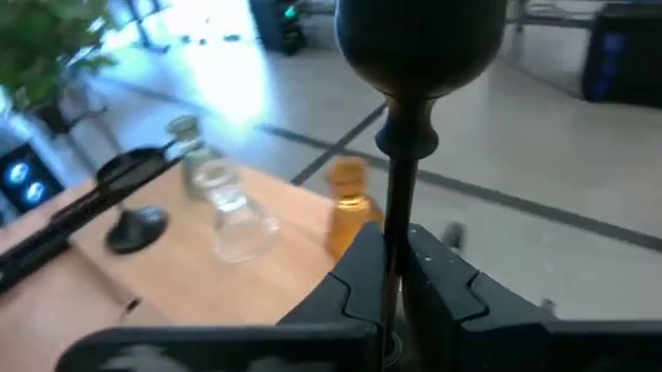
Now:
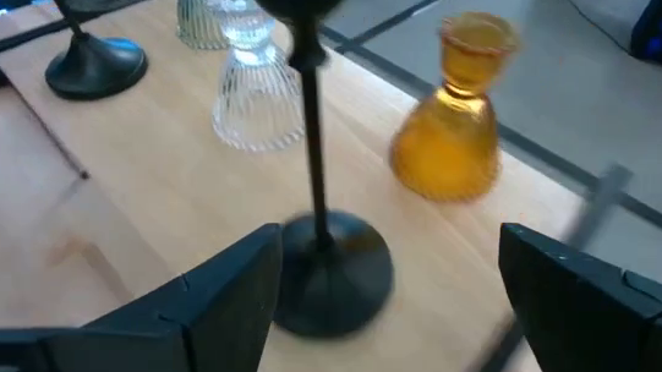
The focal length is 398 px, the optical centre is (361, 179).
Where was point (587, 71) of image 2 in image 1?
[550, 123]
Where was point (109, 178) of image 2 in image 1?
[153, 297]
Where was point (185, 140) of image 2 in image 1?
[197, 263]
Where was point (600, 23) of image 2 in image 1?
[550, 80]
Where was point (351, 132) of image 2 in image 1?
[301, 235]
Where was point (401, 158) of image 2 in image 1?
[329, 243]
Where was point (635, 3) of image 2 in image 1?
[576, 56]
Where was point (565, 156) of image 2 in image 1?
[549, 202]
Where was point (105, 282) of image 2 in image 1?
out of view
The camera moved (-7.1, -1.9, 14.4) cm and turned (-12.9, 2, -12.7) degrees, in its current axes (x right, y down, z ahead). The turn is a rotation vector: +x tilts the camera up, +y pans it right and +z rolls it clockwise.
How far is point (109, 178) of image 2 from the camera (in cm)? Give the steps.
Match in image 1: (153, 297)
Lens distortion: small
With the camera's turn undone = (153, 297) rotated by (12.9, -2, 12.7) degrees = (130, 157)
Shift in x = 130 - 109 = 21 px
Pixels from centre = 130 - 361 = -231 px
Depth = (focal length * move right - pixels from centre * move ahead) / shift = (398 * (-7.1) - (-231) * 14.4) / 21 = (-2825.8 - (-3326.4)) / 21 = 500.6 / 21 = 23.8 cm
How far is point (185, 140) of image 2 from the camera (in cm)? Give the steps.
Match in image 1: (197, 263)
Lens distortion: small
With the camera's turn undone = (197, 263) rotated by (12.9, -2, 12.7) degrees = (178, 134)
Shift in x = 178 - 185 = -7 px, too small to triangulate
Estimated depth: about 25.7 cm
